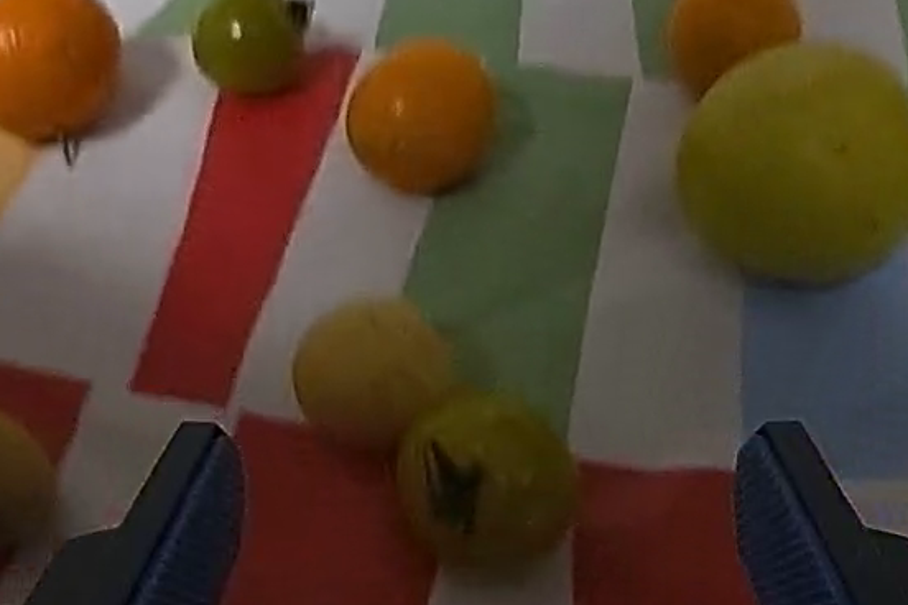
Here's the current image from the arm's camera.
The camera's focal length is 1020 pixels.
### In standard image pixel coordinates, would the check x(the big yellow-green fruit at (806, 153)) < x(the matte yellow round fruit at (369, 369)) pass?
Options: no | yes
no

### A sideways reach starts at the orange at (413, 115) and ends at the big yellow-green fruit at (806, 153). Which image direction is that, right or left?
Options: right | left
right

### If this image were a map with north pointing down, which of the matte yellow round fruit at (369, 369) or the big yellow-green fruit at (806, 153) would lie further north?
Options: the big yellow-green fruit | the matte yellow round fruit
the matte yellow round fruit

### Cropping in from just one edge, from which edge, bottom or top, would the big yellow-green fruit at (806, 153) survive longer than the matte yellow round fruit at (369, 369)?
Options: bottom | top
bottom

